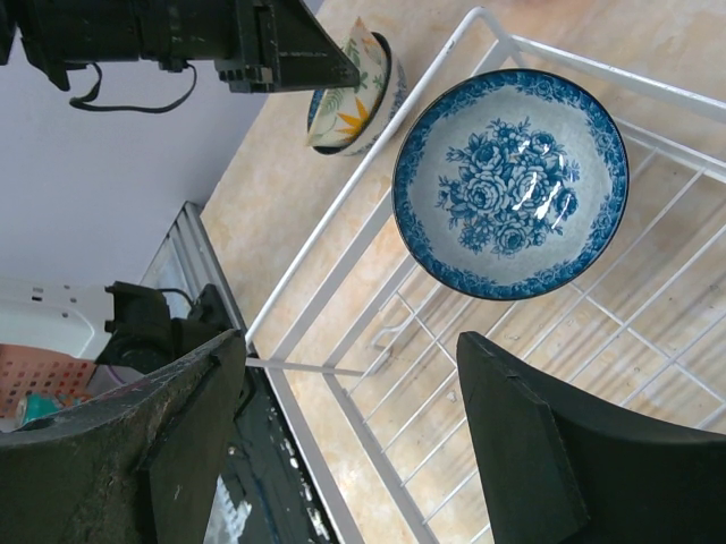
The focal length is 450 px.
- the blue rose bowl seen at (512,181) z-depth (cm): 26.9
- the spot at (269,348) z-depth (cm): 50.6
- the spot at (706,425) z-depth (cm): 22.9
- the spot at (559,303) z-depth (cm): 29.5
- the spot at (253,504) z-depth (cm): 45.3
